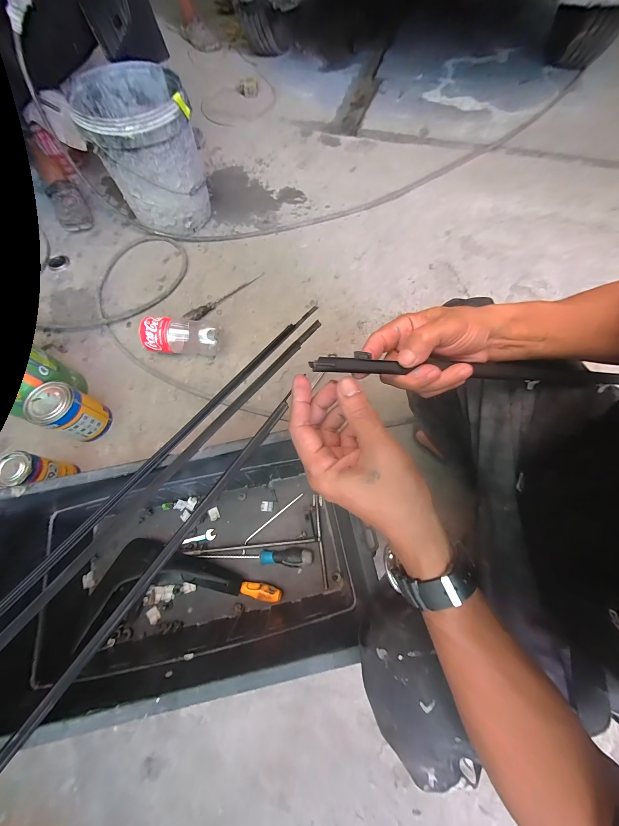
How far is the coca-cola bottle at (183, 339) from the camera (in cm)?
77.2
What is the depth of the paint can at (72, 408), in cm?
67.4
